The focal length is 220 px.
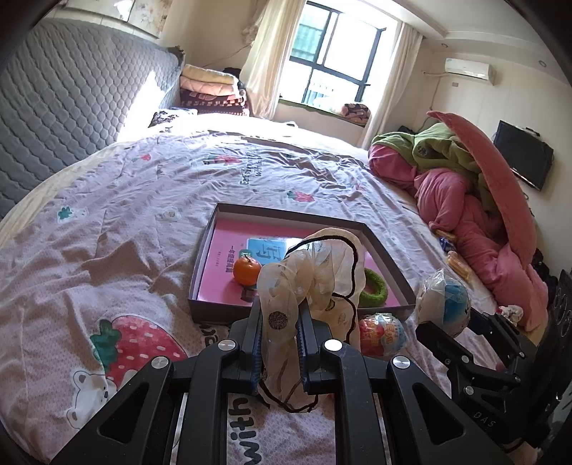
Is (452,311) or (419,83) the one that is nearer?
(452,311)

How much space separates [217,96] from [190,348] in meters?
1.919

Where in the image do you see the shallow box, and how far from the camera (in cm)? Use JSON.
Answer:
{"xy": [286, 213], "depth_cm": 41.0}

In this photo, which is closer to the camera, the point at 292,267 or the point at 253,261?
the point at 292,267

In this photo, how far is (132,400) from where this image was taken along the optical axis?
4.4cm

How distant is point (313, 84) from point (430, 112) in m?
2.981

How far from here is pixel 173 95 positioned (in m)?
1.215

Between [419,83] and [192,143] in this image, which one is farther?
[419,83]

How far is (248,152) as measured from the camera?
2.372 feet

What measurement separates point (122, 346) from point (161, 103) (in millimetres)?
1478

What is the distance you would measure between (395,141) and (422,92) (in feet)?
8.946

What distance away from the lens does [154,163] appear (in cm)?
49.9

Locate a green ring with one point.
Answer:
[375, 292]

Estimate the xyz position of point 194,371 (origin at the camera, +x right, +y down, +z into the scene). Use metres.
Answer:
(-0.029, 0.041, 0.060)

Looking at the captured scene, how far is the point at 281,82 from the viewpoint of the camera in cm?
212.3

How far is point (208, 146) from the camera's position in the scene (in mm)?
689

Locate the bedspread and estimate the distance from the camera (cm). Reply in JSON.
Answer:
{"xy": [142, 214], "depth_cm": 32.4}

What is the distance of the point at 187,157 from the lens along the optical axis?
56.6 cm

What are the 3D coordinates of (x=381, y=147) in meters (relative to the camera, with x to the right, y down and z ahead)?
(0.513, -0.508, 0.985)

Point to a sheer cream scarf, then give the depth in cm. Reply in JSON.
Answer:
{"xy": [315, 271], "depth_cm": 11.9}

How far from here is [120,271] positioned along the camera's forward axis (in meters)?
0.238
